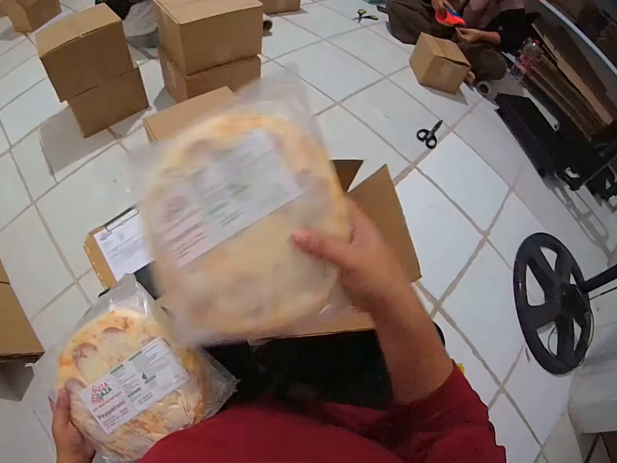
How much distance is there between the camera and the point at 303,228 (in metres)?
0.278

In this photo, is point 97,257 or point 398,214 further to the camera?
point 97,257

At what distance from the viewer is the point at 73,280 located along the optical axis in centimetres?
62.3

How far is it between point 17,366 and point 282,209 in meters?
0.673

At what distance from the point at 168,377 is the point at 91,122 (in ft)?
2.554

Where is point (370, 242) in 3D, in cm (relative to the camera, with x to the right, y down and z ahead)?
(5.2, 0.8, 27.9)

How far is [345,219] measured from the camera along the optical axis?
0.276 metres

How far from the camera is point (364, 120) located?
1012 mm

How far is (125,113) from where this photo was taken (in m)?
0.838

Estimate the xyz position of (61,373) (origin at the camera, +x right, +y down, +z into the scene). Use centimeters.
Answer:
(-32.2, 18.6, 32.4)

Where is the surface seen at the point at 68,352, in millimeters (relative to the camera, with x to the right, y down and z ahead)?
(-310, 156, 333)

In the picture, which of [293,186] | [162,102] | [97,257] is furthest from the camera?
[162,102]

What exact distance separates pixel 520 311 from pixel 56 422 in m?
1.083

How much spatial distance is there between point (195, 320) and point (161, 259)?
7.4 centimetres

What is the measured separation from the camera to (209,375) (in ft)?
1.294

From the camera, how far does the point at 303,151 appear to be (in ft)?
0.900

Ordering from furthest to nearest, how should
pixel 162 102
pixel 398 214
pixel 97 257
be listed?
pixel 162 102 → pixel 97 257 → pixel 398 214

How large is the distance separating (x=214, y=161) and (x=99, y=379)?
0.315 meters

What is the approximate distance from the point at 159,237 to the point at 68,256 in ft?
1.695

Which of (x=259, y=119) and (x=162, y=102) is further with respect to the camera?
(x=162, y=102)

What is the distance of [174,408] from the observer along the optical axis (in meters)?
0.360

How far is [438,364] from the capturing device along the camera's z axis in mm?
282

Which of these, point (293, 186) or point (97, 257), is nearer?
point (293, 186)
